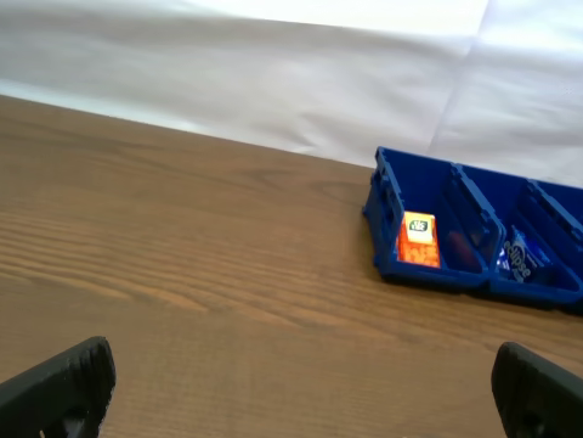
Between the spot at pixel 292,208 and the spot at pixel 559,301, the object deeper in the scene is the spot at pixel 292,208.
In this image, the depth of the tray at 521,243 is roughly 0.418 metres.
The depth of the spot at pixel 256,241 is 0.412 metres.
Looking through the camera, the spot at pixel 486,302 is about 0.395 metres away.
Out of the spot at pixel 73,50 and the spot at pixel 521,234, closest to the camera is the spot at pixel 521,234.
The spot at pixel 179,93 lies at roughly 0.569 metres from the camera.
